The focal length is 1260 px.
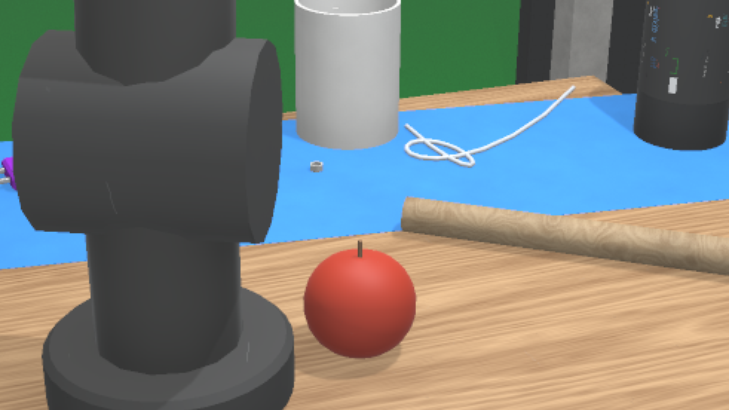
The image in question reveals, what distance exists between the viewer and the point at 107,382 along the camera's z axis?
64.6 cm

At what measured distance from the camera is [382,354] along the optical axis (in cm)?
72.6

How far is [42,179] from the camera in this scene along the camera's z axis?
597 mm

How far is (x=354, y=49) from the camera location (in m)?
0.97

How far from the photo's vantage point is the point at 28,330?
0.76m

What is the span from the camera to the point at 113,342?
0.65 metres

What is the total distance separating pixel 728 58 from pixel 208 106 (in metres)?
0.55

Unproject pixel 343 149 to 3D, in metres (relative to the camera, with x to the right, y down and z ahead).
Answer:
(-0.017, -0.045, 1.011)

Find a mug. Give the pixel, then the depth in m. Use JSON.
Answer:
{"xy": [348, 66], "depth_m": 0.980}

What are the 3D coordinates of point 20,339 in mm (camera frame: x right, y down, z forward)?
(-204, 80, 748)

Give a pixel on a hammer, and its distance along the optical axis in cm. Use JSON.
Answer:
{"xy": [661, 248], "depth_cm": 82.0}

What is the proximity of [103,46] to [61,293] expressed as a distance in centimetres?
25.4

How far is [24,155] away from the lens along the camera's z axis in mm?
594

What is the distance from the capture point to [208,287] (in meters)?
0.64
